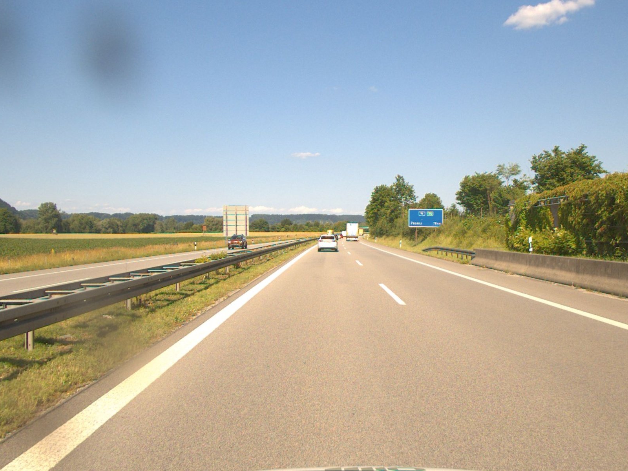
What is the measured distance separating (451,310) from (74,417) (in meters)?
8.96

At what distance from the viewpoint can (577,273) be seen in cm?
2040

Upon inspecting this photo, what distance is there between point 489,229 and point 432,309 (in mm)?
38430

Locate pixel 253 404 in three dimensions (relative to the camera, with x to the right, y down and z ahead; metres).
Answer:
(-0.54, 1.45, 5.72)

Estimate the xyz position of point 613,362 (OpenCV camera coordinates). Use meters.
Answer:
(3.65, 1.48, 7.57)

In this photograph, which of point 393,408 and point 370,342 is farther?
point 370,342

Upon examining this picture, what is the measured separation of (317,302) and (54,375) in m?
8.08

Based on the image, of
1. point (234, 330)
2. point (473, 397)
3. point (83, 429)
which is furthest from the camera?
point (234, 330)

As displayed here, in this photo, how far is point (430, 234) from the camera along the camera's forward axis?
2840 inches

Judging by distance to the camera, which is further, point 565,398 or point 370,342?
point 370,342

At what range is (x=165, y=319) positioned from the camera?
1108cm

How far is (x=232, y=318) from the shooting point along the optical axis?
11.3m

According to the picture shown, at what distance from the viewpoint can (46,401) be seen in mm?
5826

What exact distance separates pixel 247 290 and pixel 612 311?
889 centimetres

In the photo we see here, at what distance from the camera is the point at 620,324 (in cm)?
1100

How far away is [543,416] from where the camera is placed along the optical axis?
5.35 m

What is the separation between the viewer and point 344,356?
7.93 metres

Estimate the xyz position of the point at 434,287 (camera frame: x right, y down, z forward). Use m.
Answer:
(3.51, 1.45, 18.30)

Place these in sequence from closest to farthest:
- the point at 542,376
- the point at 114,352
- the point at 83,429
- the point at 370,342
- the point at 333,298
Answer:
1. the point at 83,429
2. the point at 542,376
3. the point at 114,352
4. the point at 370,342
5. the point at 333,298

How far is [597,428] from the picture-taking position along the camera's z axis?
502 centimetres

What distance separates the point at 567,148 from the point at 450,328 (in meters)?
35.8

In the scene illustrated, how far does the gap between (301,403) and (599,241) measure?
67.4ft

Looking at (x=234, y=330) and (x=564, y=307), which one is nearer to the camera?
(x=234, y=330)
